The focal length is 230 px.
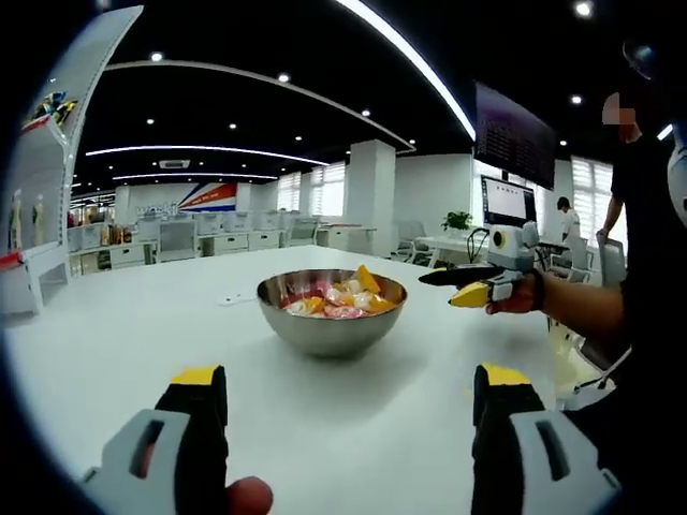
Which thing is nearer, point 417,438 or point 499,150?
point 417,438

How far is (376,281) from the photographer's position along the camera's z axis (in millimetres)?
367

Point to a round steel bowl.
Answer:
(331, 323)

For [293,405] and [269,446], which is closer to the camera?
[269,446]

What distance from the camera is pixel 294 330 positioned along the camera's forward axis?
221 mm

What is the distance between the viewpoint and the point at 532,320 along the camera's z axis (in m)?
0.367

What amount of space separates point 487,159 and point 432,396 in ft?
2.787

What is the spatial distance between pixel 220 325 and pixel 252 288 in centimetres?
21.0

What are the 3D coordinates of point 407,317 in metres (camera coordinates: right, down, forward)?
(0.110, 0.107, 0.422)

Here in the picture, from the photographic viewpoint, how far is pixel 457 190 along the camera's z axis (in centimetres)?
434.1

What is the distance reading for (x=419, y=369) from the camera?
26.0 cm

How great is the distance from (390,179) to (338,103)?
207.2cm

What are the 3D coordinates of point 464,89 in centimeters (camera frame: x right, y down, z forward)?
(156.9, -237.8, 215.0)

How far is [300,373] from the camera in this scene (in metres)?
0.246

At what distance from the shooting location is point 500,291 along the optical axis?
242mm

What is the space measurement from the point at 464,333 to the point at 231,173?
22.960 ft

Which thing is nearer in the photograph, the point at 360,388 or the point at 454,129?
the point at 360,388

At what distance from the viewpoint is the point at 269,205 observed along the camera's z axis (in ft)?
20.391

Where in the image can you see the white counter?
(129, 333)
